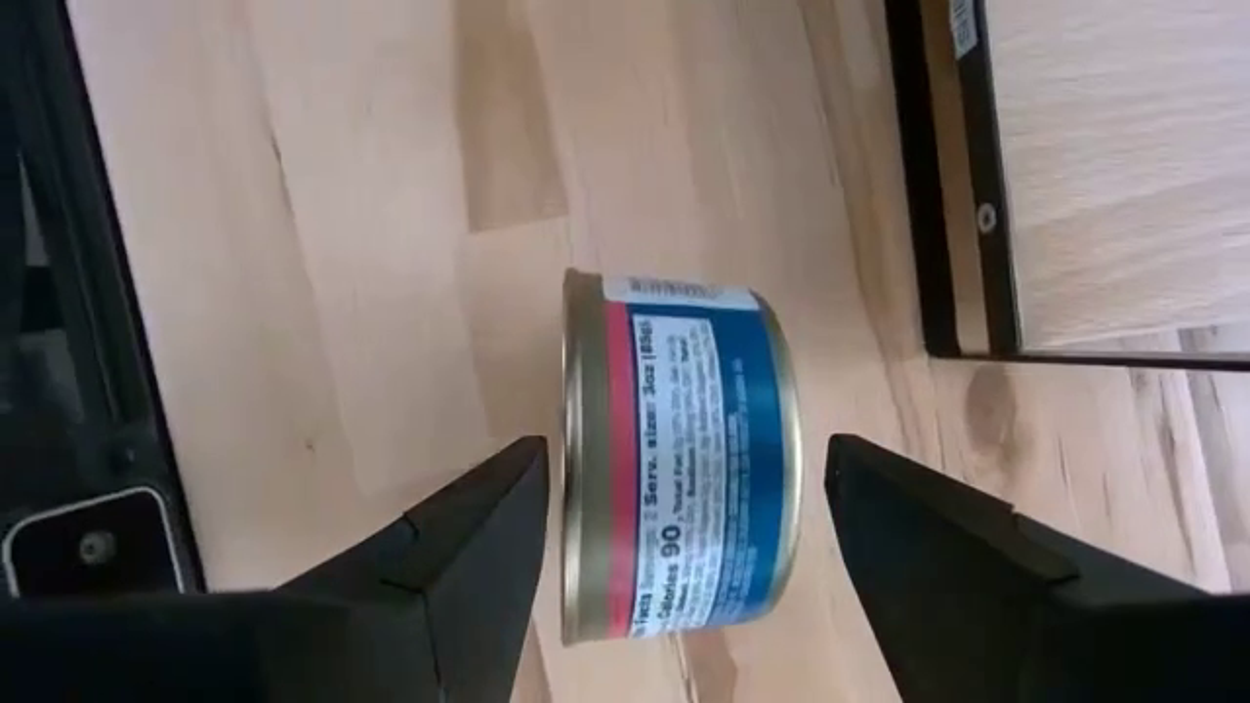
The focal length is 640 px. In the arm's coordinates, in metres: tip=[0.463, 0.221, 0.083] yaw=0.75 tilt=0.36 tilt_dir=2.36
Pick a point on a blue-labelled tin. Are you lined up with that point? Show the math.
Blue-labelled tin: pixel (680, 454)
Where the gripper would land: (695, 460)
Offset right in the picture ≈ -0.002 m
Offset up in the picture ≈ 0.001 m
Picture right, in the arm's axes = (cos(yaw), sin(yaw)) = (cos(0.75), sin(0.75)) = (0.732, 0.682)
Picture up, in the arm's axes = (-sin(yaw), cos(yaw)) = (-0.682, 0.732)
Move = offset right · picture right + offset up · picture up = -0.002 · (0.732, 0.682) + 0.001 · (-0.682, 0.732) = (-0.002, -0.001) m
Goal = tip + move = (0.463, 0.221) + (-0.002, -0.001) = (0.461, 0.220) m
Length of the move = √((-0.002)² + (-0.001)²) = 0.002 m
Lined up (within 0.02 m)? 0.002 < 0.02, so yes
